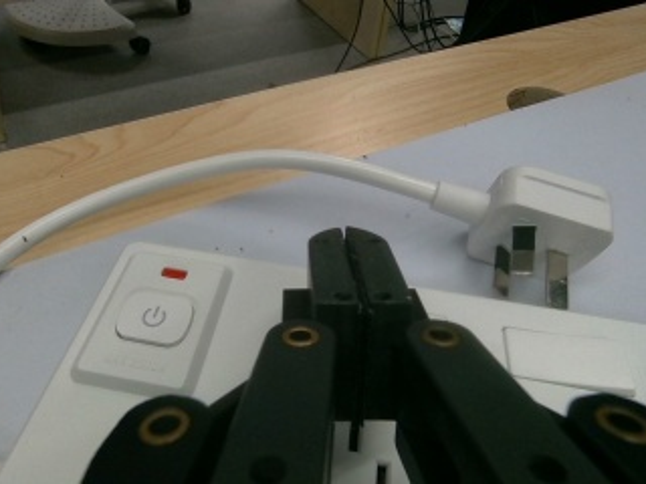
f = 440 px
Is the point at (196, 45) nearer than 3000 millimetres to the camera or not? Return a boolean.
True
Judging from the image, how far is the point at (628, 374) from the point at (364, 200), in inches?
Approximately 4.1 inches.
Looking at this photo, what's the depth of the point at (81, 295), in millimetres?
Approximately 139 millimetres.
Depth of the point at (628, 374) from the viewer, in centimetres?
Approximately 11.0 centimetres.
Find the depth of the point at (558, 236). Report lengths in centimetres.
Approximately 13.9 centimetres.
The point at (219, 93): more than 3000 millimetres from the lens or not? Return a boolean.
False
